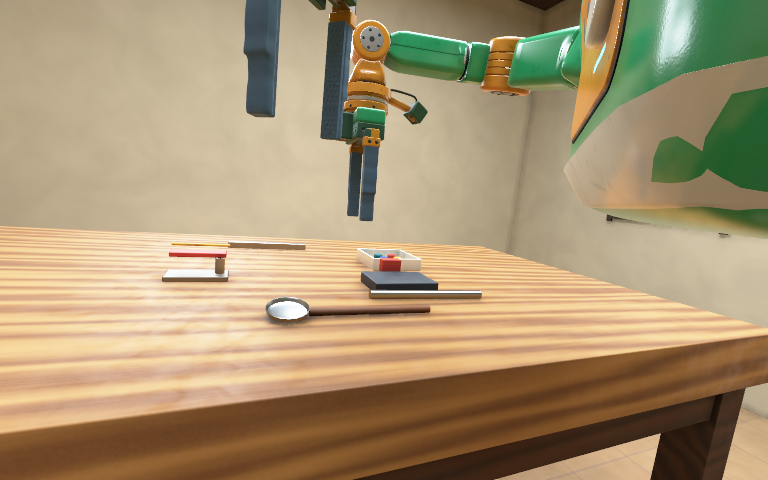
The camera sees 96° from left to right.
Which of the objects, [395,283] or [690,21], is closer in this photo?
[690,21]

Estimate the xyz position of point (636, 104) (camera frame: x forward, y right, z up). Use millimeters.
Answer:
(88, 63, 34)

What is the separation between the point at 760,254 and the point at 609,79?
2.610 m

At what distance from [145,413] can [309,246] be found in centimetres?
79.6

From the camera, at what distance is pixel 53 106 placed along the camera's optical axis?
2097mm

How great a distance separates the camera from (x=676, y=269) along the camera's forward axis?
222.0 centimetres

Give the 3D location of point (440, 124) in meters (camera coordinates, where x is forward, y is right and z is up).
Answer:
(3.076, 0.497, 1.017)

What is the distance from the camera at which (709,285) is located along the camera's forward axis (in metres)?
2.062

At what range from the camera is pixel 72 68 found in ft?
6.893

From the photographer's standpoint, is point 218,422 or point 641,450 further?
point 641,450

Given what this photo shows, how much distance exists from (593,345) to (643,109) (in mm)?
503

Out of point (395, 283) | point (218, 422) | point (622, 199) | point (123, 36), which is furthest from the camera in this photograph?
point (123, 36)

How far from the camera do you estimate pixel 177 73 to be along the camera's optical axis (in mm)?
2300

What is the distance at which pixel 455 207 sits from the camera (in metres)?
3.274

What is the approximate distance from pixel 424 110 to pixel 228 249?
2.056 ft

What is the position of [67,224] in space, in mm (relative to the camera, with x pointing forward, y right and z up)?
(2214, -2005, 98)

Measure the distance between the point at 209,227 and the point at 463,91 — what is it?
7.851 ft

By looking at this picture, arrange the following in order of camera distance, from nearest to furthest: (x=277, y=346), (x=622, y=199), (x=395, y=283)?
(x=622, y=199) → (x=277, y=346) → (x=395, y=283)

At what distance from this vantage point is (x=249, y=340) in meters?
0.402

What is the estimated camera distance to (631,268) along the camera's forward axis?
2.473 metres

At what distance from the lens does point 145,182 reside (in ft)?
7.651

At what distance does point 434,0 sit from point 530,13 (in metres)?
1.017
